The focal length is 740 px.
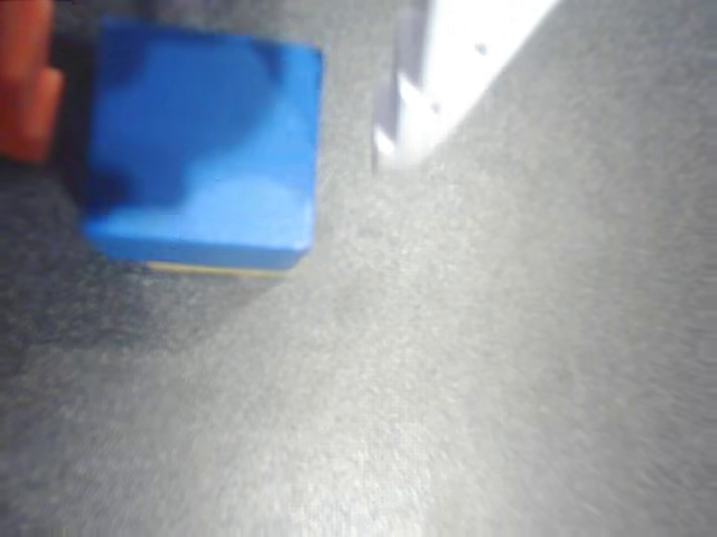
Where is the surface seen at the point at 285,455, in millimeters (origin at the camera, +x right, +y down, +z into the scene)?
(-21, 41, 156)

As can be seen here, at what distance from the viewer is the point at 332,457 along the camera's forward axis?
158 millimetres

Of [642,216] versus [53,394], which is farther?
[642,216]

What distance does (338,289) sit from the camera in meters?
0.162

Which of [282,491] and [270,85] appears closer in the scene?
[270,85]

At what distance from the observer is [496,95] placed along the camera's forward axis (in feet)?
0.567

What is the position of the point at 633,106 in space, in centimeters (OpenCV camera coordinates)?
(6.2, -4.0, 18.0)

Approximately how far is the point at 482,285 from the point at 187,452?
7.4 cm

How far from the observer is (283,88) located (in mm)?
104

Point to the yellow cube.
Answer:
(212, 270)

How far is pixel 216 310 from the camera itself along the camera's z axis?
6.15 inches

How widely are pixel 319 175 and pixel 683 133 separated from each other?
0.093 metres

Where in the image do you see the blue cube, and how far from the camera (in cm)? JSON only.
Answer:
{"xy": [201, 140], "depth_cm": 10.1}

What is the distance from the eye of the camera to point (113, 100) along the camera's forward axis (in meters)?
0.099

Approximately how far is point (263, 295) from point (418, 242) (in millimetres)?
36

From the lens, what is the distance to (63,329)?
5.89 inches

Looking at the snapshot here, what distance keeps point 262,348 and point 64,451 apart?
0.046 metres

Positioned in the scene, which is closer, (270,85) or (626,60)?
(270,85)

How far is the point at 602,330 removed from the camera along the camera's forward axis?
173mm
